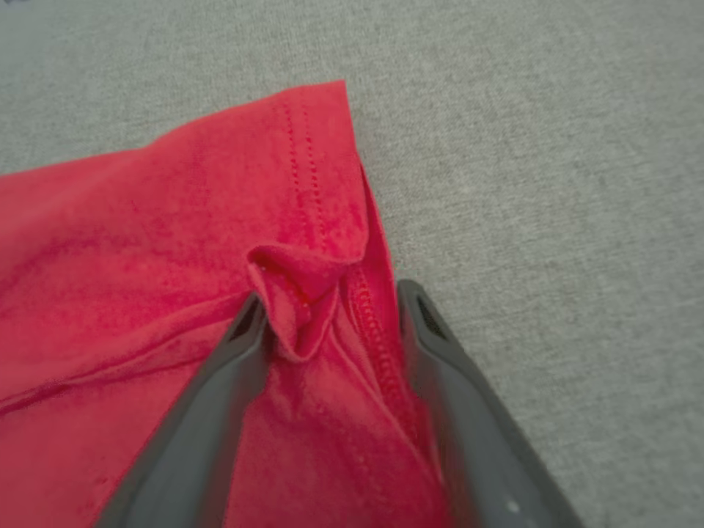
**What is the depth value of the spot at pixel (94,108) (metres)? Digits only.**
0.135

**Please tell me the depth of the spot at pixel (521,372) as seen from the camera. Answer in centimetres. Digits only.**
9.3

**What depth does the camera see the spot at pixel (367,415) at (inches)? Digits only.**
3.4

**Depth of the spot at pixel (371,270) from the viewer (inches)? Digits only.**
4.0

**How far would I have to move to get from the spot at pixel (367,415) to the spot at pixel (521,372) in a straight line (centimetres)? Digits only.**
4.0

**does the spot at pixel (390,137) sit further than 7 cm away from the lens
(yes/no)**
Yes

